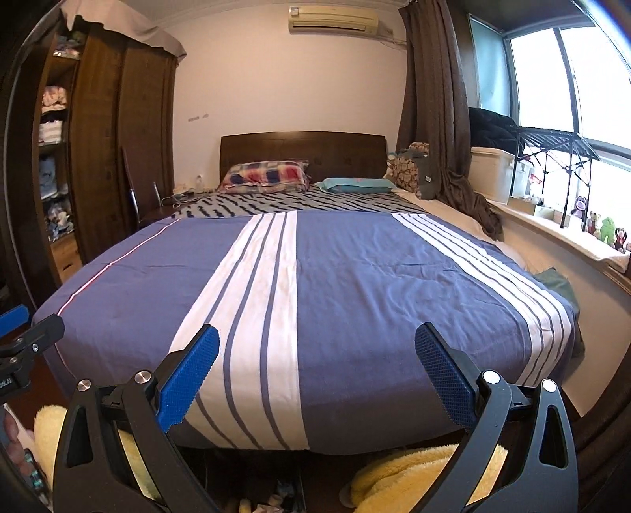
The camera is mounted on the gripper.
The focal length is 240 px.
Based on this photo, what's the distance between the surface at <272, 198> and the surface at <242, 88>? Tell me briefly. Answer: 1.22 metres or so.
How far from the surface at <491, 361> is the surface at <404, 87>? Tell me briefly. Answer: 2.32 metres
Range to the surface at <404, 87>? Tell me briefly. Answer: Close to 1.72 metres.
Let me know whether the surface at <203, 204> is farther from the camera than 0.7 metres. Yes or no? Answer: yes
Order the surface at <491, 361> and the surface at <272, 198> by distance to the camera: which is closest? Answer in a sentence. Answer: The surface at <491, 361> is in front.
